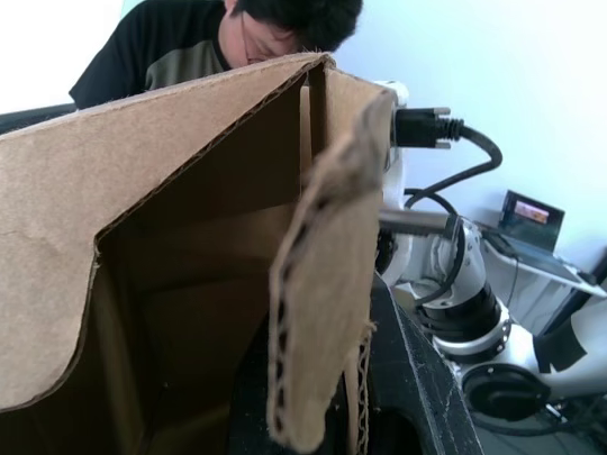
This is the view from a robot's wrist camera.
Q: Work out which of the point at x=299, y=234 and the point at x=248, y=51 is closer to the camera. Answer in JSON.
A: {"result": "point at x=299, y=234"}
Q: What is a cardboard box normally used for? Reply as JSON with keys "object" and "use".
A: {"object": "cardboard box", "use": "storing, packing or shipping items"}
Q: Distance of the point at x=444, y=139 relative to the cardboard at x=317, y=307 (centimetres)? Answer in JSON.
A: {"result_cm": 16.7}
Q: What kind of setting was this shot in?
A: It looks like an indoor robotics lab or workspace with plain pale walls.
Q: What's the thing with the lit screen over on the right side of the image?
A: It's an open laptop.
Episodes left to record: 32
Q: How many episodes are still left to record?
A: There are 32 episodes left to record.
